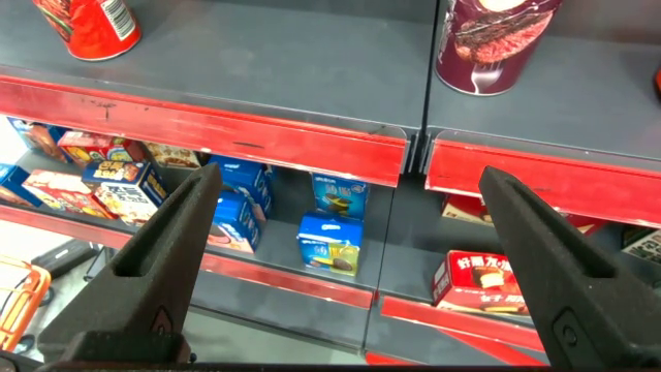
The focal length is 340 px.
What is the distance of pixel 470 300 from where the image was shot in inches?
19.30

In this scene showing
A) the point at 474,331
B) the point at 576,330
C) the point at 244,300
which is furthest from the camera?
the point at 244,300

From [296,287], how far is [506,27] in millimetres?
487

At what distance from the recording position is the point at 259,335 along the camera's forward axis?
94.4cm

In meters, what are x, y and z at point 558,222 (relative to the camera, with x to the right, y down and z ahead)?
(0.062, 0.009, 0.090)

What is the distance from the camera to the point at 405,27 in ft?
0.99

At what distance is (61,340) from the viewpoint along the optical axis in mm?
62

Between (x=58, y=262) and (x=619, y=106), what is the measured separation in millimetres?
1403

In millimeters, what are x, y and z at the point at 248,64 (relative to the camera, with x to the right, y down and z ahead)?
(-66, -103, 282)

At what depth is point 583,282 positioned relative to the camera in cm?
7.5

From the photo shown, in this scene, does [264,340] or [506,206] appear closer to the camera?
[506,206]

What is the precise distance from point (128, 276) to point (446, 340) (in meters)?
0.87

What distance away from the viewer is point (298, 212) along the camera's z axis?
0.61 m

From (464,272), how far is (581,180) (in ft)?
0.90

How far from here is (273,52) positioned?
0.29 metres

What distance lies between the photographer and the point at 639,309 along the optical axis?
6.8cm

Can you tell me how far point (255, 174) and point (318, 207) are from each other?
12.7 cm

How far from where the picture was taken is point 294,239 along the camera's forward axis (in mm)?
584

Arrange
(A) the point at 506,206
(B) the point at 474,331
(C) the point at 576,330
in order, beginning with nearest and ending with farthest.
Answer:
(C) the point at 576,330
(A) the point at 506,206
(B) the point at 474,331

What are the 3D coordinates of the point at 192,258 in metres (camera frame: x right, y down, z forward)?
(-0.039, 0.020, 0.097)

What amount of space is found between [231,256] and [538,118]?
0.49 m

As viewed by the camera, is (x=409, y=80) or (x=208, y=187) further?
(x=409, y=80)
